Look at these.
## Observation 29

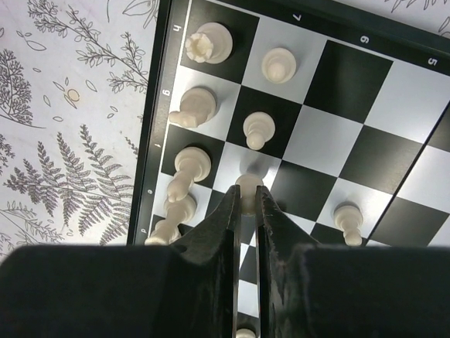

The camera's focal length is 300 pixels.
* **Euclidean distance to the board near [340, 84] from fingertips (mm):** 69
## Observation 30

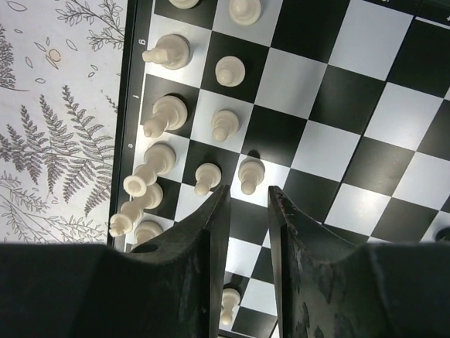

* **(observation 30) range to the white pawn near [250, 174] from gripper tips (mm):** 30
